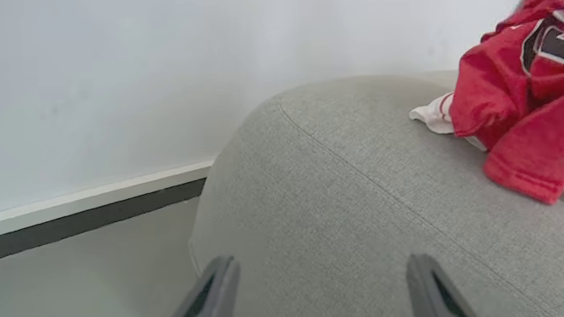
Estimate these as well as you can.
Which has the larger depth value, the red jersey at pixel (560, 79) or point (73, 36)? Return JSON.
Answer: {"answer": "point (73, 36)"}
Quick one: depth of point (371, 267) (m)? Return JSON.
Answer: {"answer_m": 0.324}
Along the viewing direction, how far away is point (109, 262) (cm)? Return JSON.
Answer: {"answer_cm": 60.2}
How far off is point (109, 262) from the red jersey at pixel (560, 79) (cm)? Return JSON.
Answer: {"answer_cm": 58.4}
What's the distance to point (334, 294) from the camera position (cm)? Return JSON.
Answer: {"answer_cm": 34.4}
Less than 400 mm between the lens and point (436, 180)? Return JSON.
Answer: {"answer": true}
